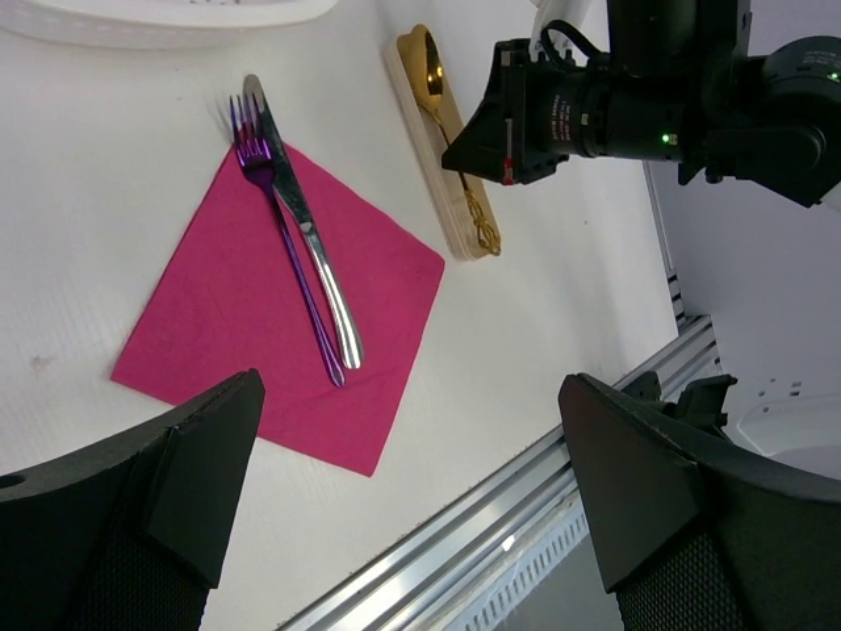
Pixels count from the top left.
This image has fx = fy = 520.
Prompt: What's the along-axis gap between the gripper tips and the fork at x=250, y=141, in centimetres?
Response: Still 24.0 centimetres.

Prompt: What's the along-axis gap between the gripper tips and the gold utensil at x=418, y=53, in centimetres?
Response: Still 35.5 centimetres.

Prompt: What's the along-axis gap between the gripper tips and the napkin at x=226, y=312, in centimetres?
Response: Still 14.1 centimetres.

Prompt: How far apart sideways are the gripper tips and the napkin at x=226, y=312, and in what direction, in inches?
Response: 4.9 inches to the left or so.

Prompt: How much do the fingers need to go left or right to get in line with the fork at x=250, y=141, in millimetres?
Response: Maybe 113 millimetres to the left.

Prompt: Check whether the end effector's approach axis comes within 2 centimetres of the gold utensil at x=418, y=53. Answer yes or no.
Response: no

